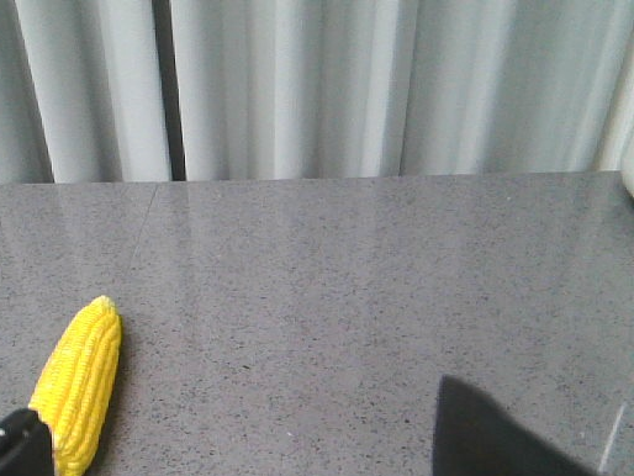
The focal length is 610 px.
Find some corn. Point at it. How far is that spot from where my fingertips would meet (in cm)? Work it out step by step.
Where the fingertips would meet: pixel (251, 448), depth ~ 11.7 cm
Corn: pixel (70, 397), depth ~ 39.2 cm
Ahead = object depth - fingertip depth = 39.2 - 11.7 = 27.5 cm
Right of the fingertips ~ -10.9 cm
Down from the fingertips ~ 4.3 cm
Straight-line distance = sqrt(ahead**2 + right**2 + down**2) = sqrt(27.5**2 + (-10.9)**2 + 4.3**2) = 29.9 cm
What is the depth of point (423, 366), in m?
0.47
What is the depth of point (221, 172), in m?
0.81
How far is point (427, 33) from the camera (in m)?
0.71
